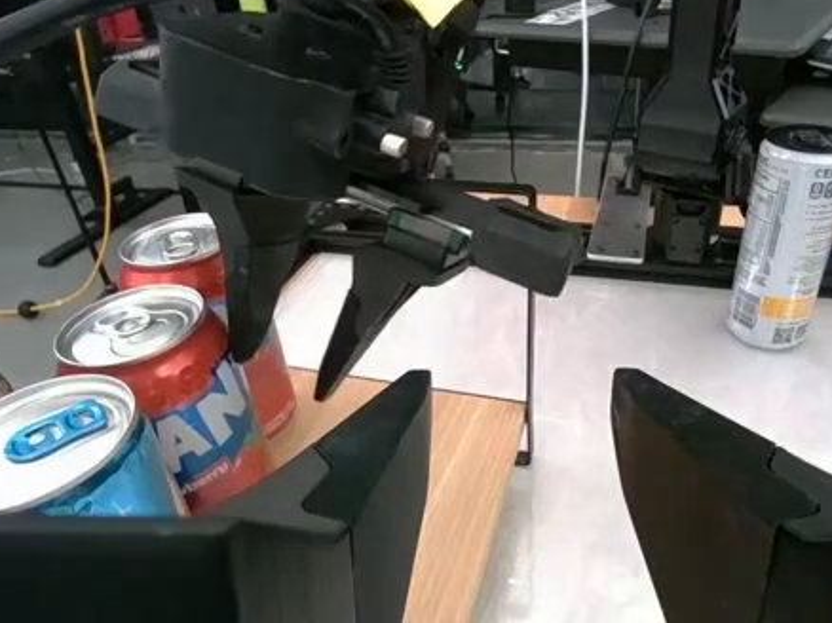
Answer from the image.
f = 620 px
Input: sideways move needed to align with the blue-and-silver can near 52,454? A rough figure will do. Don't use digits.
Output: Left one hundred seventeen millimetres
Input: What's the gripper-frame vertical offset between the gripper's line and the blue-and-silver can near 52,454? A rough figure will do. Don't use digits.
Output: Down forty millimetres
